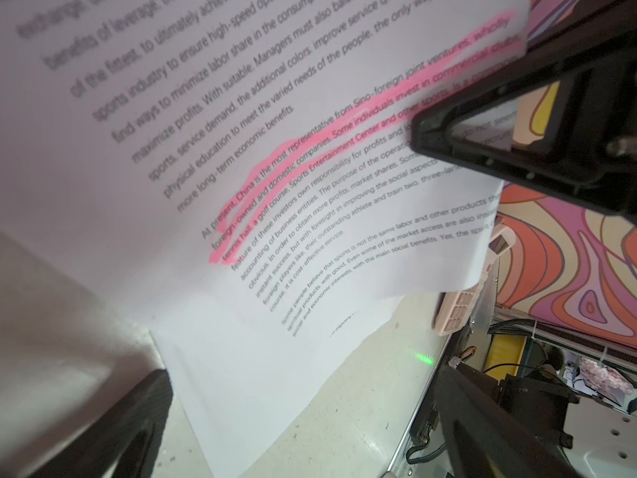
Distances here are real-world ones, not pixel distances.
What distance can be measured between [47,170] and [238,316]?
0.079 meters

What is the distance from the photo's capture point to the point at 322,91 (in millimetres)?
112

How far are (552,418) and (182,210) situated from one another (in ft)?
1.384

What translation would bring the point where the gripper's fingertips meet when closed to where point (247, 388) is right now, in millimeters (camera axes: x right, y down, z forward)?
(-27, 18, 34)

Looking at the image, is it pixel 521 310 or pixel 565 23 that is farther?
pixel 521 310

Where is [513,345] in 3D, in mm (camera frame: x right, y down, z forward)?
(506, 260, 743)

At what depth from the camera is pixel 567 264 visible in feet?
1.752

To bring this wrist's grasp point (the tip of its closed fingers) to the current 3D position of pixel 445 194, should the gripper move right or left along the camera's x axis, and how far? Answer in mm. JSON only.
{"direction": "right", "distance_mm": 76}

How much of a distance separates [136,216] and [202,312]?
0.042 meters

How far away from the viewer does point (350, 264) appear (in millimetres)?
167

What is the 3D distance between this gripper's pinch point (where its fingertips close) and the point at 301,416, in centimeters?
9.3

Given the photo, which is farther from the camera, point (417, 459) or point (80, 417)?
point (417, 459)

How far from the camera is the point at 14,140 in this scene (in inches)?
2.21

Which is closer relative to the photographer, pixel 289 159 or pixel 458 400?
pixel 458 400

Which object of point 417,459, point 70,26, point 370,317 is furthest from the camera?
point 417,459

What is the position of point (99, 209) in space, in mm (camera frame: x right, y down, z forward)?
(-62, -8, 71)

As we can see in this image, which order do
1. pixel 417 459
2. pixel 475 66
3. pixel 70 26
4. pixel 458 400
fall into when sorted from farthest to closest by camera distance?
pixel 417 459 > pixel 475 66 > pixel 458 400 > pixel 70 26

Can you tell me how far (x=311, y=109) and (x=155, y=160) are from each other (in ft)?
0.212

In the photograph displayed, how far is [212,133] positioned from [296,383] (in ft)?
0.441

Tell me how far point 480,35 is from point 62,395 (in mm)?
185

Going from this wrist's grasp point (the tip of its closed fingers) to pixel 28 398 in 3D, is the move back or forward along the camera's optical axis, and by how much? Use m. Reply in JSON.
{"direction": "back", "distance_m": 0.027}

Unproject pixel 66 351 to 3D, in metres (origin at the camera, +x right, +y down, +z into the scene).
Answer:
(-0.073, 0.030, 0.072)

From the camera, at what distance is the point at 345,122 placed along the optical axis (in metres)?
0.121

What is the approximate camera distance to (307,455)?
0.608ft

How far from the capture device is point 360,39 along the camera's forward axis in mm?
109

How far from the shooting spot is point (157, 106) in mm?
75

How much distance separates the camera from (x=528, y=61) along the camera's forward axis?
100mm
